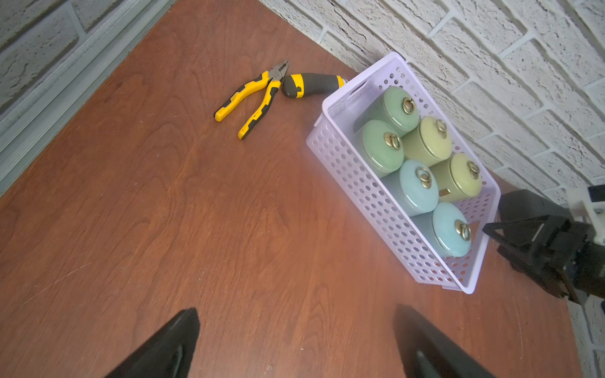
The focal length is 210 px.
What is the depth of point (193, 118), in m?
0.303
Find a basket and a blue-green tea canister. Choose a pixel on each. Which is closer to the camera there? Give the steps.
Basket: at (450, 272), depth ≈ 31.7 cm
Blue-green tea canister: at (394, 108), depth ≈ 35.3 cm
Comparison: 31.7 < 35.3
Closer to the camera: basket
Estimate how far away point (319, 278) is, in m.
0.312
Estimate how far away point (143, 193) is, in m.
0.253
